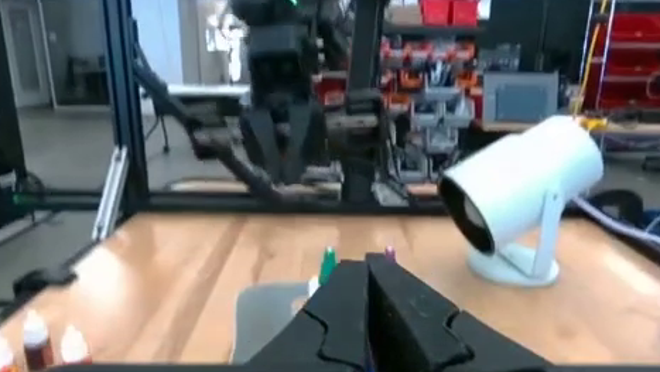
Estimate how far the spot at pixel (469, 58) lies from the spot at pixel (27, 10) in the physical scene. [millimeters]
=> 4507 mm
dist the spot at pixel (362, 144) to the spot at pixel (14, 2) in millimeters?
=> Roughly 5367 mm.
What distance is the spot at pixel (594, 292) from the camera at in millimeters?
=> The spot at pixel (594, 292) sits about 500 mm away.
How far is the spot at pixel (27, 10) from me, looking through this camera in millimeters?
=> Estimated at 4491 mm.
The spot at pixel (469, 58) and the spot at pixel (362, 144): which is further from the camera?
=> That's the spot at pixel (469, 58).
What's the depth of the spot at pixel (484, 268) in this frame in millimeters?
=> Its depth is about 535 mm.
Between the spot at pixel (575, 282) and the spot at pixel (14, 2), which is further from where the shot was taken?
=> The spot at pixel (14, 2) is further.
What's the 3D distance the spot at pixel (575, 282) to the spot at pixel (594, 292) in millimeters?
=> I get 24 mm.
